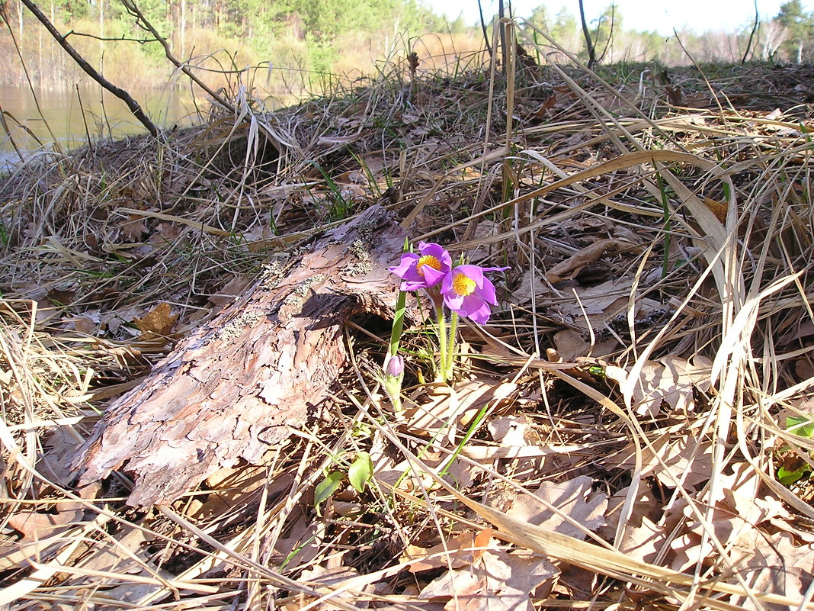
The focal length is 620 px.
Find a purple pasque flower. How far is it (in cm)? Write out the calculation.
Location: (423, 267)
Endpoints: (398, 277), (449, 254)
Size in the image = sqrt((449 - 398)^2 + (277 - 254)^2) = 56 px
Real size: about 4.2 cm
Distance from the camera = focal length * real size / size in the image = 620 * 4.2 / 56 = 46.5 cm
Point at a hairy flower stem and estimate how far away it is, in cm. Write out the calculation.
Location: (440, 334)
Endpoints: (435, 289), (443, 381)
Size in the image = sqrt((443 - 435)^2 + (381 - 289)^2) = 92 px
Real size: about 7.6 cm
Distance from the camera = focal length * real size / size in the image = 620 * 7.6 / 92 = 51.2 cm
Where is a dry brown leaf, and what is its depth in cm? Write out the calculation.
Location: (454, 404)
Endpoints: (405, 422), (515, 384)
Size in the image = sqrt((515 - 405)^2 + (422 - 384)^2) = 116 px
Real size: about 10.0 cm
Distance from the camera = focal length * real size / size in the image = 620 * 10.0 / 116 = 53.4 cm
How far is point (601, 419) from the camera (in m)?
0.503
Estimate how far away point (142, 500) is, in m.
0.438
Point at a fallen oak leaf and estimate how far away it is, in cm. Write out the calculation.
Location: (588, 258)
Endpoints: (546, 277), (638, 244)
Size in the image = sqrt((638 - 546)^2 + (277 - 244)^2) = 98 px
Real size: about 10.5 cm
Distance from the camera = focal length * real size / size in the image = 620 * 10.5 / 98 = 66.4 cm
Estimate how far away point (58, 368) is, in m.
0.588
